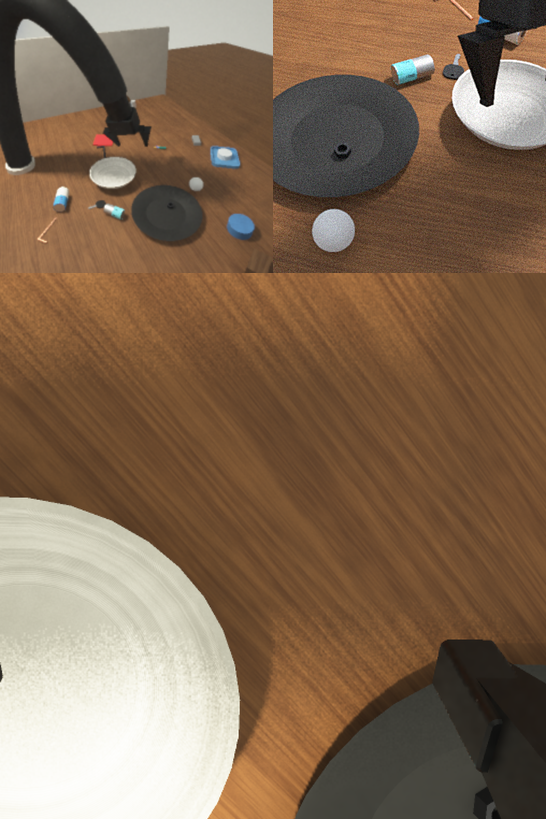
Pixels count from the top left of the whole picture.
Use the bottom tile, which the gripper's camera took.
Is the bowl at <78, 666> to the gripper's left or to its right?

Left

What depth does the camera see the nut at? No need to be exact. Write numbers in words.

Twenty-four centimetres

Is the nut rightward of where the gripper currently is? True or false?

True

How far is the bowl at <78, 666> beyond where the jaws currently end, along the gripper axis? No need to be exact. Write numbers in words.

Eight centimetres

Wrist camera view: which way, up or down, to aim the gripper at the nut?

Down

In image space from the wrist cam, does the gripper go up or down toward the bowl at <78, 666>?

Down

